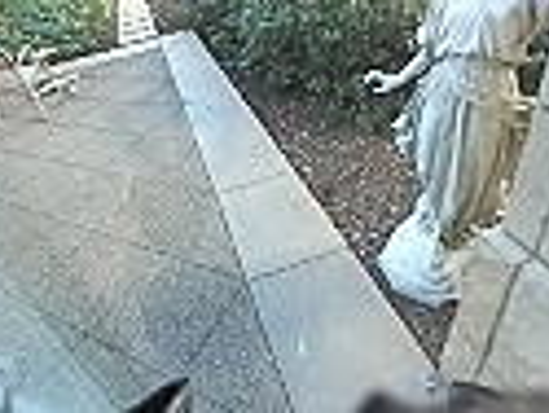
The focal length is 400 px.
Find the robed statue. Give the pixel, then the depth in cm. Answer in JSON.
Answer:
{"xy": [463, 142], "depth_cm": 112.3}

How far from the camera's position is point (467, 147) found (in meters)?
1.122

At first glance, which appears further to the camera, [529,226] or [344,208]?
[344,208]

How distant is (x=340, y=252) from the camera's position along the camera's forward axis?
1722 mm

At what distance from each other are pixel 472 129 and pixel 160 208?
5.047 ft

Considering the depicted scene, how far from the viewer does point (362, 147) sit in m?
2.166

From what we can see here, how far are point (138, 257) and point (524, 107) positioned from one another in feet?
5.300

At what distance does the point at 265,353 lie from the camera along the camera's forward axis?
1446 mm

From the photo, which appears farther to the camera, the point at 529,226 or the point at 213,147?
the point at 213,147

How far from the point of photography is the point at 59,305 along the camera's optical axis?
1714 mm

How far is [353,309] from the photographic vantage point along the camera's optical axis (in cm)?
151.9

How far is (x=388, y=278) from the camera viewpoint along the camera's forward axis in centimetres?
159.0

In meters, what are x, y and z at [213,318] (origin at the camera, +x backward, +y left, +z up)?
(-1.584, 0.246, -0.448)

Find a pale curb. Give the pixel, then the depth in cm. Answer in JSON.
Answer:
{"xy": [283, 221], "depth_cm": 189.6}

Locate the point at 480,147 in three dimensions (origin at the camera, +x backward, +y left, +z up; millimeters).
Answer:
(-1109, -570, 164)

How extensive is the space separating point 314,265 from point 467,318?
2.415 feet

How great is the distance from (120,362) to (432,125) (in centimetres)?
136.5

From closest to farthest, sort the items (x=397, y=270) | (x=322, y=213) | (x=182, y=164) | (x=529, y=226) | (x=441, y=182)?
(x=529, y=226) < (x=441, y=182) < (x=397, y=270) < (x=322, y=213) < (x=182, y=164)

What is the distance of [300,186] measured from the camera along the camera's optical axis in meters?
2.053
